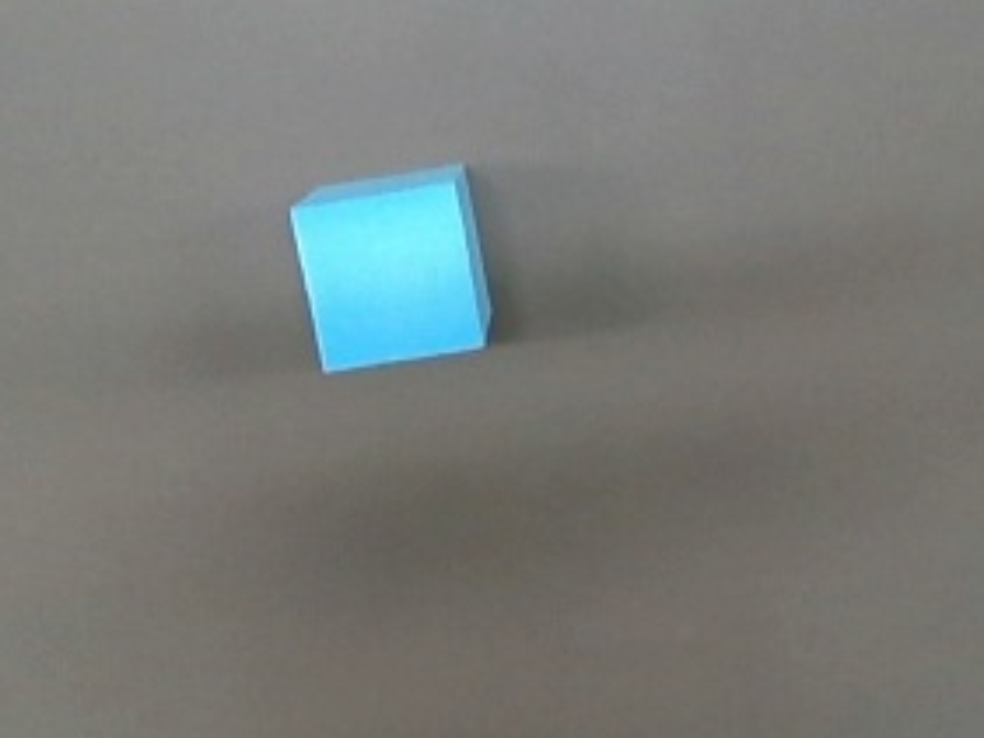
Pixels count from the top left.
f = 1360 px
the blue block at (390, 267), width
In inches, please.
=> 2.5 inches
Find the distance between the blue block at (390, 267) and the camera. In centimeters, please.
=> 47.9 centimeters
